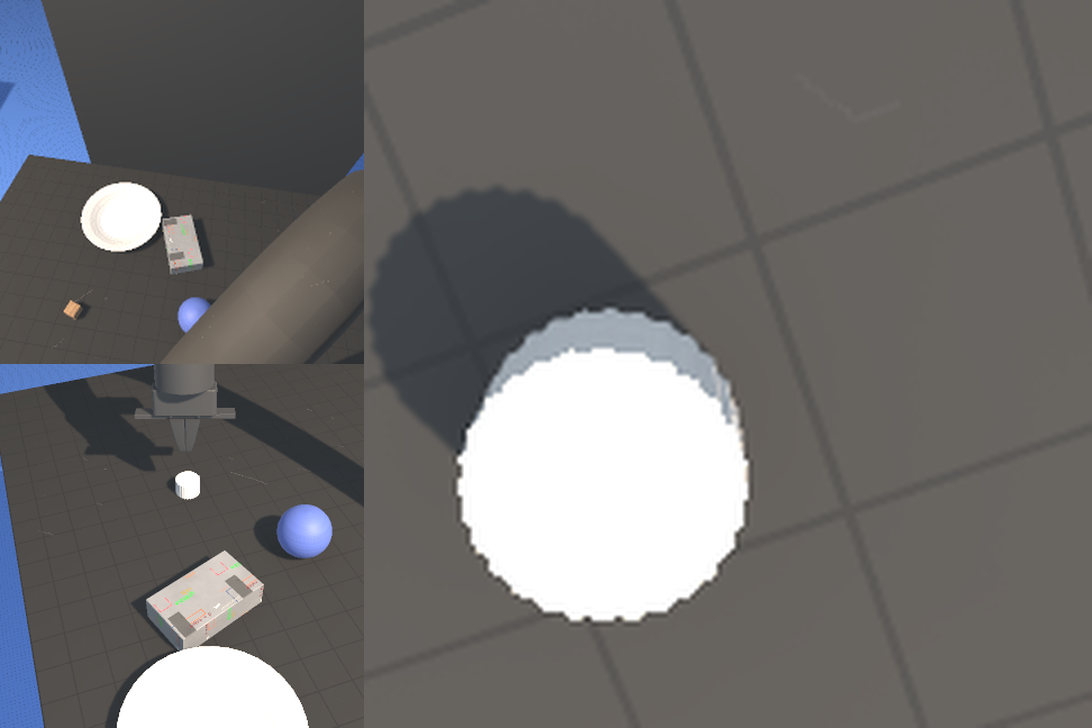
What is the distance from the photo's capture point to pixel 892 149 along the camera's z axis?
17.9 centimetres

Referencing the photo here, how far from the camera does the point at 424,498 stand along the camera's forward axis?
7.41 inches

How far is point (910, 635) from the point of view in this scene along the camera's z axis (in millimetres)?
196

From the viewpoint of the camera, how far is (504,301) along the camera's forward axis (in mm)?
182
